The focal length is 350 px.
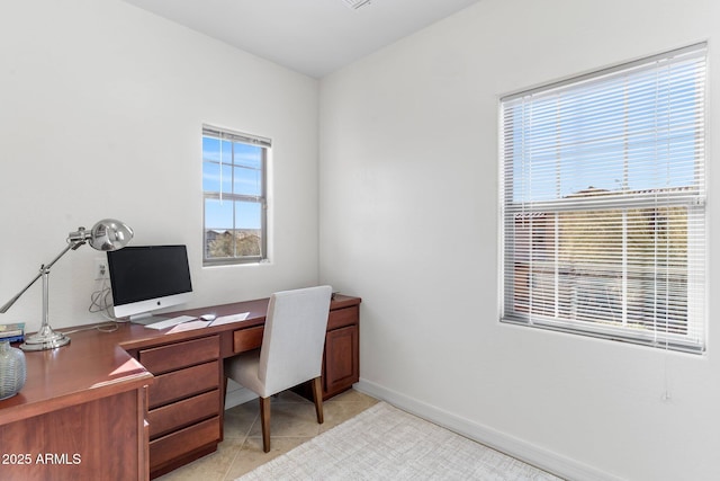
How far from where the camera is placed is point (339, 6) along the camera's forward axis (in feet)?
7.50

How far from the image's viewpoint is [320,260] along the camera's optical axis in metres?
3.40

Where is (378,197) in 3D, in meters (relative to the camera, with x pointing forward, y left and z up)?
(2.87, -0.15, 0.35)

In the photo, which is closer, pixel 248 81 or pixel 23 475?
pixel 23 475

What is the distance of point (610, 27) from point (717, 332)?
1509 mm

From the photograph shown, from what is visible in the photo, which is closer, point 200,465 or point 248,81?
point 200,465

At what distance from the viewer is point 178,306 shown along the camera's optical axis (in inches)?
97.7

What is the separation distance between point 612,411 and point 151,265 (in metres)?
2.68

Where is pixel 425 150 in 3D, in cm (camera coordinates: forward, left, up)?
(254, -47, 65)

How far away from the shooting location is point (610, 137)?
71.5 inches

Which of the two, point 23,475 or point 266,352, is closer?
point 23,475

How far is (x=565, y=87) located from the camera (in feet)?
6.42

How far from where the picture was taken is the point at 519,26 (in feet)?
6.79

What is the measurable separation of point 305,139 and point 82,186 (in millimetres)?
1766

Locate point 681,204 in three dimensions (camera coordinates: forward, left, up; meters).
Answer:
(1.62, -1.47, 0.16)

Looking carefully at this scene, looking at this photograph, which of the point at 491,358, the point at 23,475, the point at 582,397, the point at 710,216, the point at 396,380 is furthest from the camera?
the point at 396,380

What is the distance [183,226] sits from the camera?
2523 mm

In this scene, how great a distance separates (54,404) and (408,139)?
7.88ft

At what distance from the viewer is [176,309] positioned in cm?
247

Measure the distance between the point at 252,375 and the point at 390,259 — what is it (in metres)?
1.29

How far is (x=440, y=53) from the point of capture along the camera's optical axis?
245 cm

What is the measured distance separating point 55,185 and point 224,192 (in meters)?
1.04

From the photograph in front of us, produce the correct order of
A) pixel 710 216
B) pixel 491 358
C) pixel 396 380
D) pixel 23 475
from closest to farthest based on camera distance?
1. pixel 23 475
2. pixel 710 216
3. pixel 491 358
4. pixel 396 380
